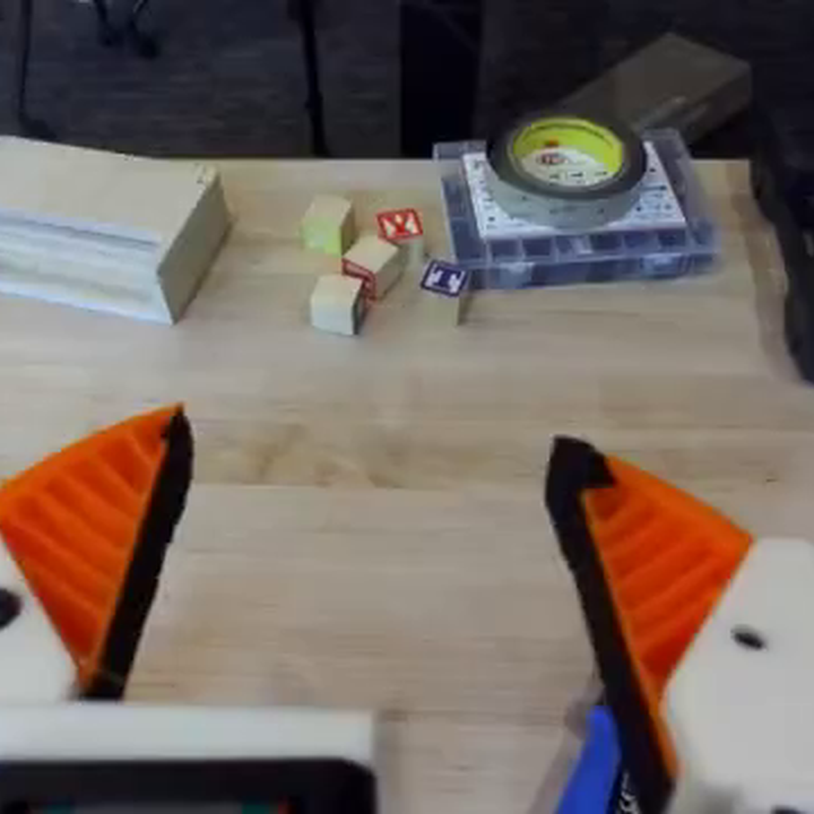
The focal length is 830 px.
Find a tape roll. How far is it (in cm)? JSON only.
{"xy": [568, 159], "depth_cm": 62.6}
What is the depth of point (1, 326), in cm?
59.3
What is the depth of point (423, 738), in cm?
41.8
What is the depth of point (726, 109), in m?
2.084
